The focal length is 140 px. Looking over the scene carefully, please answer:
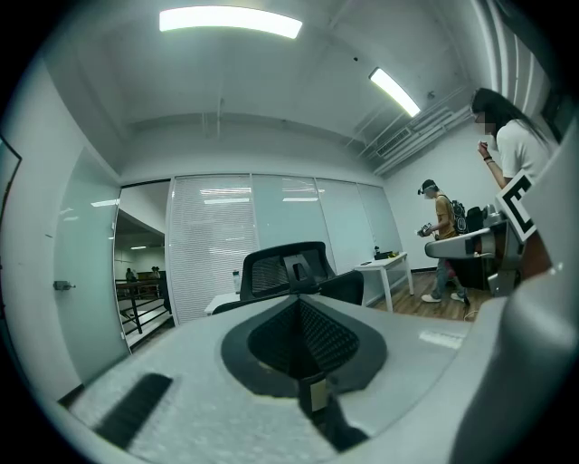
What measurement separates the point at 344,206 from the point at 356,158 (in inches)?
61.37

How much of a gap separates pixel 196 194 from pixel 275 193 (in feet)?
3.44

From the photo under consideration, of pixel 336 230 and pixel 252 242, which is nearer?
pixel 252 242

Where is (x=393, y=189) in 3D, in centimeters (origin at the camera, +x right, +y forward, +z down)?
(254.4, 288.3, -102.1)

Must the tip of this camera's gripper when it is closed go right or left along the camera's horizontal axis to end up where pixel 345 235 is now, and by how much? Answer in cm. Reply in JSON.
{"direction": "right", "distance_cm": 86.9}

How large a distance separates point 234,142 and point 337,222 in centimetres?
208.0

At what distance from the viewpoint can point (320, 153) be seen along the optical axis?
2.42 metres

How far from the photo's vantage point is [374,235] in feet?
7.94

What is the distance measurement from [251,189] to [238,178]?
24.9 centimetres

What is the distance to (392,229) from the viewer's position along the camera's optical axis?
2691mm

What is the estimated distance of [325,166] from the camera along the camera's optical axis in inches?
93.30

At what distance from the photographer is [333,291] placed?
0.38 m

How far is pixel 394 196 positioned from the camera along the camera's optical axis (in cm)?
284.9

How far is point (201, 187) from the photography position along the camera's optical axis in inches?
60.61

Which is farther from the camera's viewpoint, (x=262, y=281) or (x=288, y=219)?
(x=288, y=219)

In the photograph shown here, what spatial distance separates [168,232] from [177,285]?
2.011ft

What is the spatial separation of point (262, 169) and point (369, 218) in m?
2.15

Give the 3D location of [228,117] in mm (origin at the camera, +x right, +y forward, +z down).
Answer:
(-1065, 1795, -1918)

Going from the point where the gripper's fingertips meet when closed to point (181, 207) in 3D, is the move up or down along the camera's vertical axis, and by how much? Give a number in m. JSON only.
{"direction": "up", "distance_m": 0.331}

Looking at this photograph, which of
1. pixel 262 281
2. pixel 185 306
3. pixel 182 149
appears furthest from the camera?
pixel 182 149

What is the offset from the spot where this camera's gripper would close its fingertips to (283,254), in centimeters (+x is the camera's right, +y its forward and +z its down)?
(-3.1, 29.4, 1.7)

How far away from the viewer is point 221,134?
177.6 centimetres

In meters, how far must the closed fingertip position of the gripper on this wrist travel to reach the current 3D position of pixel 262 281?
0.35

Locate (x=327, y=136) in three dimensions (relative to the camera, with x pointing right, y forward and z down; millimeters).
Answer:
(791, 2564, -2043)

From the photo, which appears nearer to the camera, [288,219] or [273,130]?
[288,219]

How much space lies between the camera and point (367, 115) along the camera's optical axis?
6.483 ft

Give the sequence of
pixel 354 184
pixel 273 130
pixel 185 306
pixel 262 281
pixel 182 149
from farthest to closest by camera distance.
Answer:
pixel 354 184 → pixel 273 130 → pixel 182 149 → pixel 185 306 → pixel 262 281
